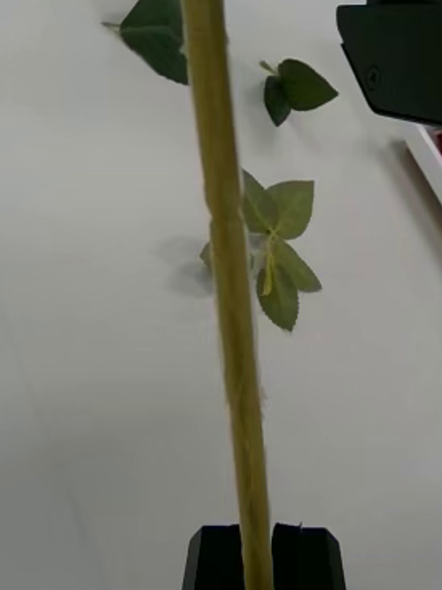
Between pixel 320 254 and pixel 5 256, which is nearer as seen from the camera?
pixel 5 256

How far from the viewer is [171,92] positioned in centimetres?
46.1

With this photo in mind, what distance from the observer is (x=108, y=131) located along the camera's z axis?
16.19 inches

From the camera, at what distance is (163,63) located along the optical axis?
461mm

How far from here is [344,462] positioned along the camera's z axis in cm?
41.5

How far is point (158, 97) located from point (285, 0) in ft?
0.843

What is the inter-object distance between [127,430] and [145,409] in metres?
0.016

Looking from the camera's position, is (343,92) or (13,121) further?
(343,92)

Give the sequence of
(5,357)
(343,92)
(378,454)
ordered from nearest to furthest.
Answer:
1. (5,357)
2. (378,454)
3. (343,92)

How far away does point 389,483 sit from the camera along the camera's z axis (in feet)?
1.415

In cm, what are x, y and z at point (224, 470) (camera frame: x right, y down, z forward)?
(0.2, 9.7, 36.2)

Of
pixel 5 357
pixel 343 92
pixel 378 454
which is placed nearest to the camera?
pixel 5 357

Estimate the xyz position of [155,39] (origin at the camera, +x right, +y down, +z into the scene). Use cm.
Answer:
(-4.9, -19.0, 45.6)

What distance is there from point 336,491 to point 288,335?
0.103m

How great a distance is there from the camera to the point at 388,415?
45.7cm

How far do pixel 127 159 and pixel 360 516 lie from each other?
272 millimetres

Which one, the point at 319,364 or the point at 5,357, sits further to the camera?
the point at 319,364

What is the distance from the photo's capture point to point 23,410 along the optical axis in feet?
1.023

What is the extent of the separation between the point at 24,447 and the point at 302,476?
169 mm

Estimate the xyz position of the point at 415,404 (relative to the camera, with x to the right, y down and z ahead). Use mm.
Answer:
(148, 83, 480)

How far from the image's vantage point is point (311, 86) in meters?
0.499

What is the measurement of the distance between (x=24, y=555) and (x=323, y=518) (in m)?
0.178

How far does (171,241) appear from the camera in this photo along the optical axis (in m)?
0.405
